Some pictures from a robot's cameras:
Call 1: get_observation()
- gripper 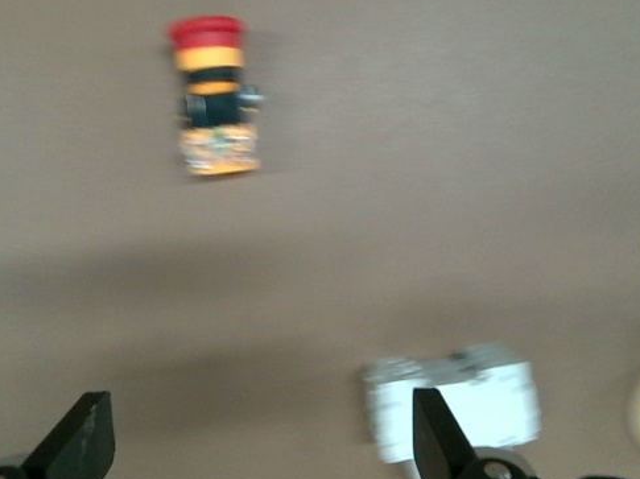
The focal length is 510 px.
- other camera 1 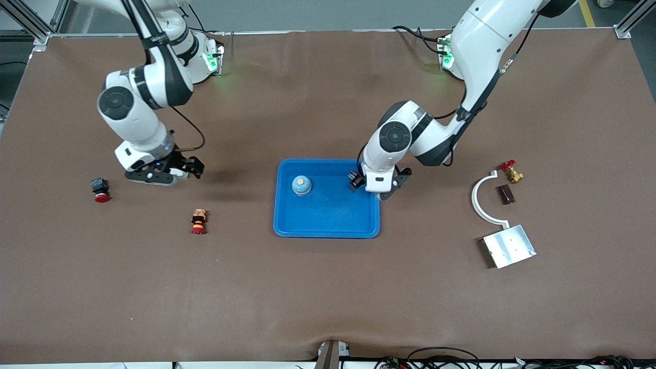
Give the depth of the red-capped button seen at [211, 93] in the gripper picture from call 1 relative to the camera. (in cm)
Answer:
24.7 cm
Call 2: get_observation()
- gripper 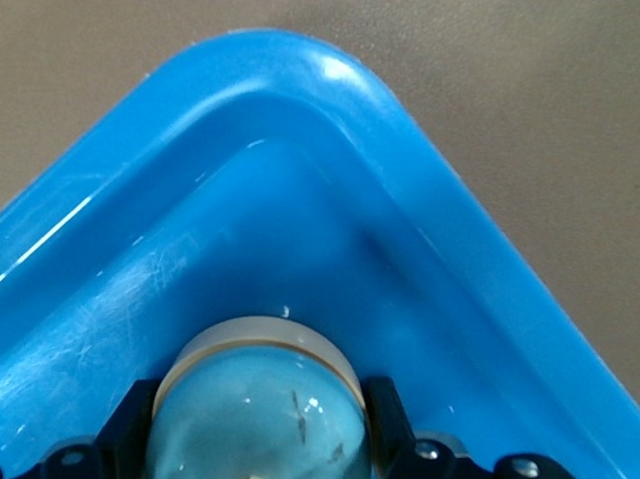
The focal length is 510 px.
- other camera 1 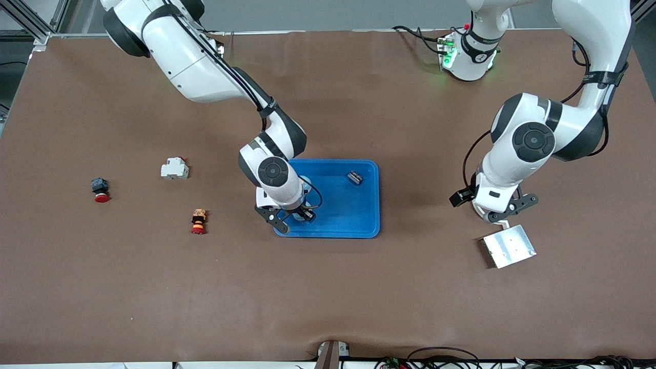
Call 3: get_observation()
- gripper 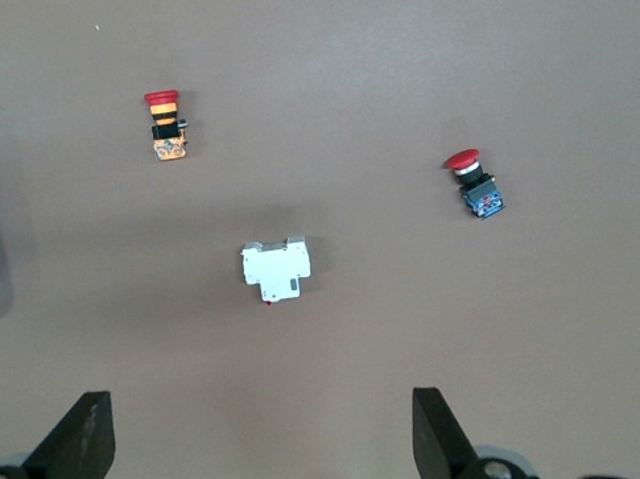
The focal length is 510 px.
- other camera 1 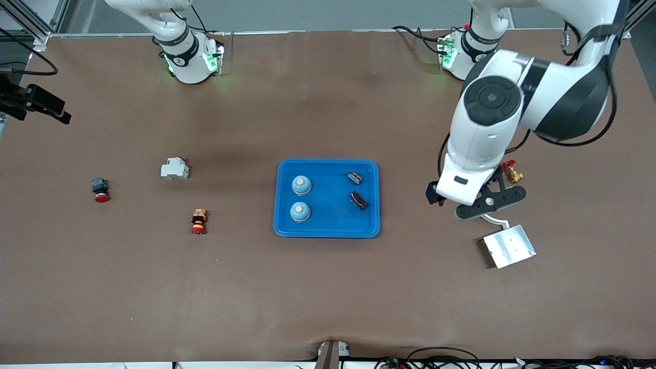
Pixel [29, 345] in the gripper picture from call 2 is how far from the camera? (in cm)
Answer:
15.1 cm
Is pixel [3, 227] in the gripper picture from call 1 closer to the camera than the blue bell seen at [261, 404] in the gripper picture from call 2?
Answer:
no
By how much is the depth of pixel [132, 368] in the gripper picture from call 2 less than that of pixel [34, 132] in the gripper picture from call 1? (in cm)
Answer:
11.4 cm
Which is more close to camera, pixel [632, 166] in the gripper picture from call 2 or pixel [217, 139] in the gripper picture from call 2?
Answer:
pixel [217, 139] in the gripper picture from call 2
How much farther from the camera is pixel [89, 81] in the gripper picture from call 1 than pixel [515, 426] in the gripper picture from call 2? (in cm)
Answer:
10.8 cm
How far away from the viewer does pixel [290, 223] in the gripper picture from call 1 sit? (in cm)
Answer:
28.5 cm
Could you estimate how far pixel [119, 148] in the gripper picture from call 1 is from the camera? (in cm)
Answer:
27.3 cm
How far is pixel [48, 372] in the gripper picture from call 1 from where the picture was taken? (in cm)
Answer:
28.5 cm
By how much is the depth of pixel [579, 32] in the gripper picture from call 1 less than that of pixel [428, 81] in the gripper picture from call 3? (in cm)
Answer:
30.7 cm
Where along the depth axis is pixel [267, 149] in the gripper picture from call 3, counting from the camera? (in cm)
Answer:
60.3 cm
